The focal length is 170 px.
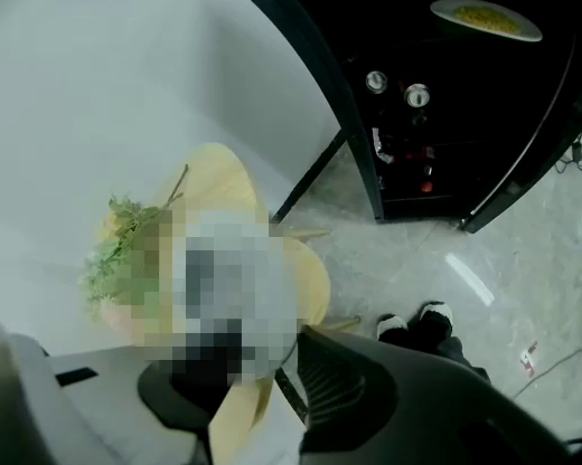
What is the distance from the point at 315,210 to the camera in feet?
2.981

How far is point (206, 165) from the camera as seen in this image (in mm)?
218

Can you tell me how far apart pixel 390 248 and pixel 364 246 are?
11.0cm

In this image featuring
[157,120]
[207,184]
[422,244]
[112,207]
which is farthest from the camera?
[422,244]

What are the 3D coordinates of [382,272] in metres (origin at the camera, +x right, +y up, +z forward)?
(0.389, -0.162, 0.671)

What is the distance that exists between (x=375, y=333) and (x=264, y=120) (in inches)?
37.55

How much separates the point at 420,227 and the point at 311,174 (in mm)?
575

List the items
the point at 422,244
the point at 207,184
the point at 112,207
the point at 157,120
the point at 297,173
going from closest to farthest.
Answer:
the point at 207,184
the point at 112,207
the point at 157,120
the point at 422,244
the point at 297,173

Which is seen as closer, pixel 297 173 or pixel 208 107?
pixel 208 107

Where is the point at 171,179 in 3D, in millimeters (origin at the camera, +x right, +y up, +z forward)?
(-257, 123, 311)

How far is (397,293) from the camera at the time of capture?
620 millimetres

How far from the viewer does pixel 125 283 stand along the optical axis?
181mm

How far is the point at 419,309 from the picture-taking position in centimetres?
56.4

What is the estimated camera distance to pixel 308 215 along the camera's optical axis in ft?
3.032

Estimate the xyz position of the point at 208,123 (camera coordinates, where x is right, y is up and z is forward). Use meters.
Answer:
(-0.251, 0.355, 0.454)

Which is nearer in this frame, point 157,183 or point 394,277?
point 157,183

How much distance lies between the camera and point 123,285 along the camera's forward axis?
17.7 cm

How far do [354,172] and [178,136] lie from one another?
78.3 centimetres

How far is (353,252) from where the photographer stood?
0.755m

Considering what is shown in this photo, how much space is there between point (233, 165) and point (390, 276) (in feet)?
2.365

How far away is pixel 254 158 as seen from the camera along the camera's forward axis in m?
0.641

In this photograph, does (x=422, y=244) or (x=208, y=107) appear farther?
(x=422, y=244)

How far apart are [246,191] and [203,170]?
125 millimetres
